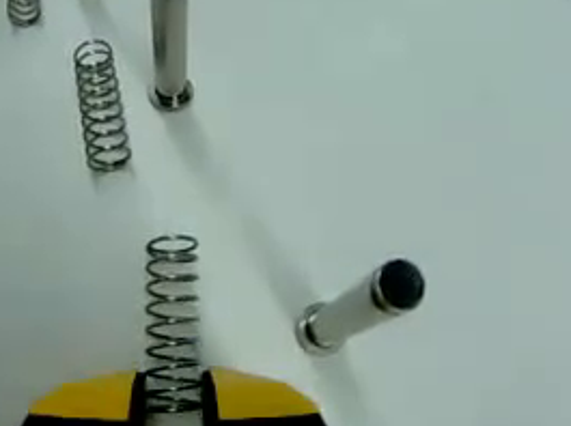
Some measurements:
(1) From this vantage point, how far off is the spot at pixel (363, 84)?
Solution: Approximately 18.6 centimeters.
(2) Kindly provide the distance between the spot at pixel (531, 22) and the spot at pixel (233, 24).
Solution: Approximately 19.3 centimeters.
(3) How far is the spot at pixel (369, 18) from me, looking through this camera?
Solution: Approximately 20.5 centimeters.
